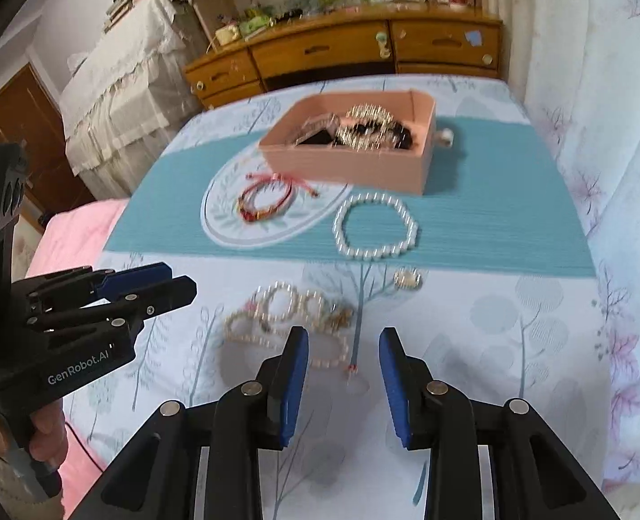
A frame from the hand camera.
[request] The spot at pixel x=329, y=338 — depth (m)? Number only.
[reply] 0.195
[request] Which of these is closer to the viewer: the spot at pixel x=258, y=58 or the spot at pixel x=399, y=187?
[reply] spot at pixel x=399, y=187
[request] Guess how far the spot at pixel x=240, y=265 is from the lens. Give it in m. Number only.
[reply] 0.256
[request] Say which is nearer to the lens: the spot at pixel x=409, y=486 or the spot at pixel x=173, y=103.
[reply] spot at pixel x=409, y=486
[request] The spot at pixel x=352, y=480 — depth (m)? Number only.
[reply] 0.137
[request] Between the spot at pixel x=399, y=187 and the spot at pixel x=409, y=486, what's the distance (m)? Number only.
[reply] 0.243
